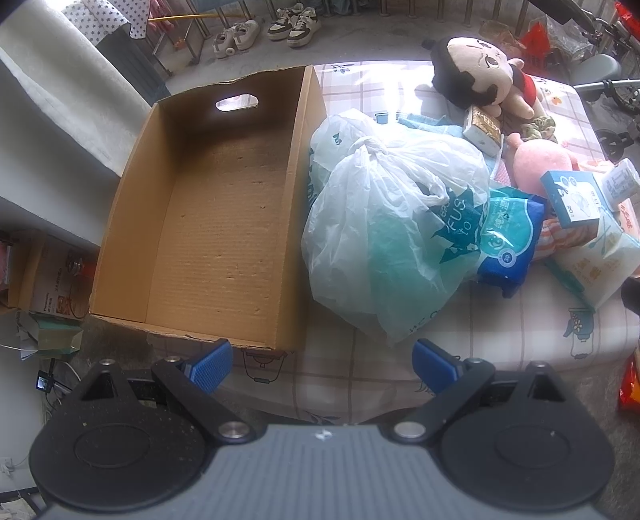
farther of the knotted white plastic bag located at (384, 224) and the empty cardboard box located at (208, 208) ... The empty cardboard box.
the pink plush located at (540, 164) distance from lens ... 30.6 cm.
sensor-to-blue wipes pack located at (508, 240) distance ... 29.2 cm.
